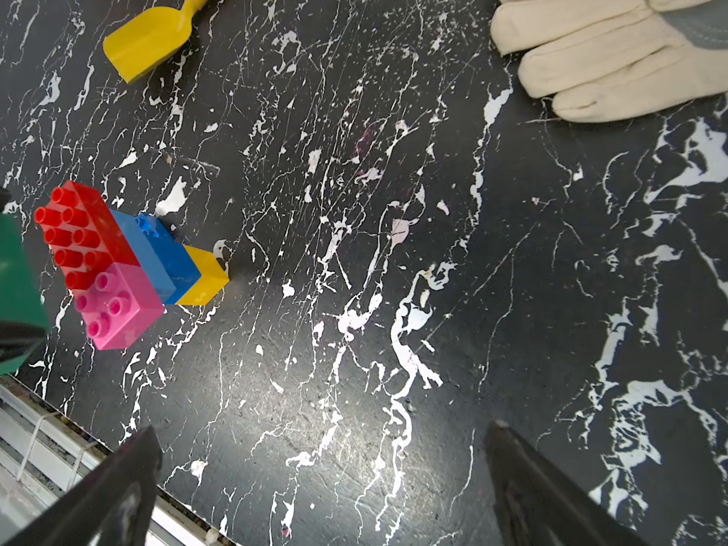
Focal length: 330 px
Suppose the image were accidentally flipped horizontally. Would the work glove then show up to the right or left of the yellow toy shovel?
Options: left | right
left
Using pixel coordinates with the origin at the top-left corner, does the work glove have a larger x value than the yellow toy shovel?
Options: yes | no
yes
